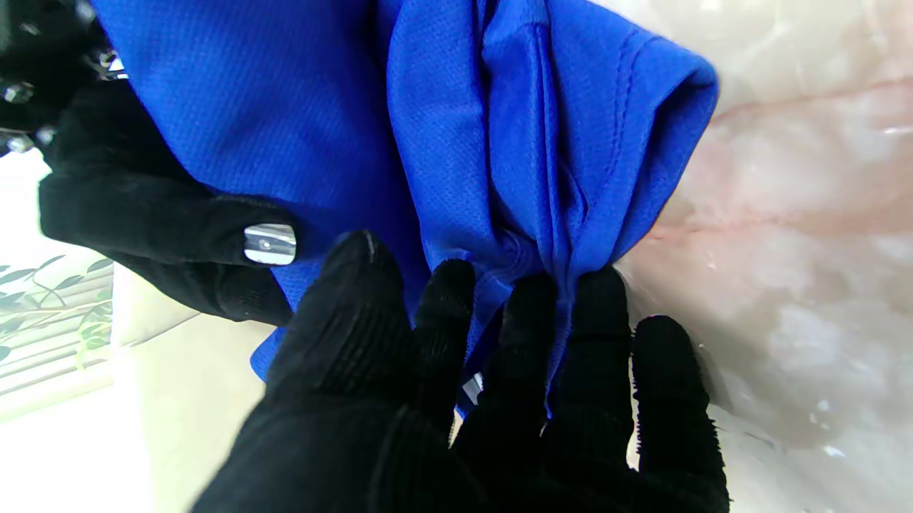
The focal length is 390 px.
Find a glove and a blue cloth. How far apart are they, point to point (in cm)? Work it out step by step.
Glove: at (125, 205), depth ≈ 12.4 cm
Blue cloth: at (476, 127), depth ≈ 12.1 cm
Difference in the image plane ≈ 11.5 cm
Depth difference = 12.4 − 12.1 = 0.3 cm
Total distance = √(difference in the image plane² + depth difference²) = √(11.5² + 0.3²) = 11.5 cm
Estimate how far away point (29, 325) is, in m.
0.54
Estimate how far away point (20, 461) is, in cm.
43.3
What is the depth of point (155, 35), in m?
0.10
